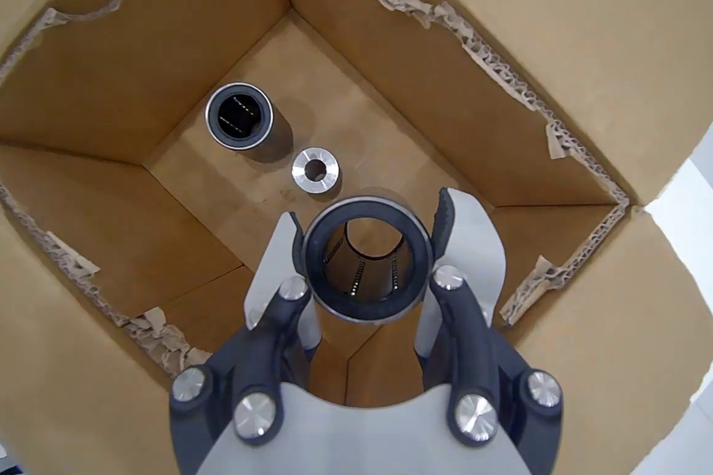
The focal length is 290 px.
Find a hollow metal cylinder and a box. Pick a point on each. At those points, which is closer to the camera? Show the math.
Hollow metal cylinder: at (242, 118), depth ~ 24.2 cm
Box: at (543, 60), depth ~ 13.7 cm
Comparison: 13.7 < 24.2
Closer to the camera: box
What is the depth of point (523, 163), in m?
0.194
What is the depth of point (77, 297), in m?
0.135
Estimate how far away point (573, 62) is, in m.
0.138
